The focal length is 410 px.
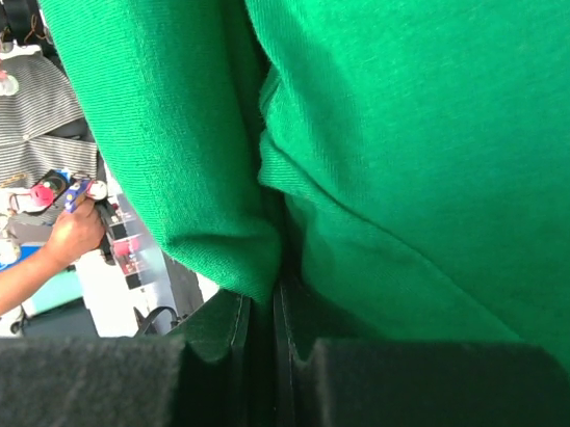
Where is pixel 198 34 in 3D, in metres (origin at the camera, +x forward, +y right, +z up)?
(0.090, -0.019, 0.040)

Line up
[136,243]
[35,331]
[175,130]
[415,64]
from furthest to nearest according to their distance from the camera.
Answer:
[35,331]
[136,243]
[175,130]
[415,64]

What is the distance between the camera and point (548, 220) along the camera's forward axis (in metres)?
0.064

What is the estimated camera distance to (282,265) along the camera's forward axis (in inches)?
5.02

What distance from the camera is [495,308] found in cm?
7.4

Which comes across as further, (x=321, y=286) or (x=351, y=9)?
(x=321, y=286)

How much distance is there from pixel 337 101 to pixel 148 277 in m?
0.626

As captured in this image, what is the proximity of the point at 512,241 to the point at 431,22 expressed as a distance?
0.038 m

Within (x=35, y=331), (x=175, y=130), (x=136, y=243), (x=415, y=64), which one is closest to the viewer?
(x=415, y=64)

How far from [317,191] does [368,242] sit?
16mm

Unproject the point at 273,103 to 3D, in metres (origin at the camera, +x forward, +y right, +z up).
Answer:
(0.097, -0.003, 0.026)

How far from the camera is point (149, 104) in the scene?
91 millimetres

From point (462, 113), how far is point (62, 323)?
250.9 cm

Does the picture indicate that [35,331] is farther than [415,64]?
Yes

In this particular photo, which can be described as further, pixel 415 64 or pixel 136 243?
pixel 136 243

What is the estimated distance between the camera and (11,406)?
3.0 centimetres

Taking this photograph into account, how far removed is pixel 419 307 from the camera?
8.4cm

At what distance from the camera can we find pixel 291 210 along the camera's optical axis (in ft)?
0.368

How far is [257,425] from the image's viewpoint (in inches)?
3.99

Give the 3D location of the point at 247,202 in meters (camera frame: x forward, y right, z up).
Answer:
(0.106, -0.010, 0.003)

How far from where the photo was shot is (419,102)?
71 mm

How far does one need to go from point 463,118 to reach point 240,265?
60 millimetres

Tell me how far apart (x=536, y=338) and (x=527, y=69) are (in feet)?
0.146
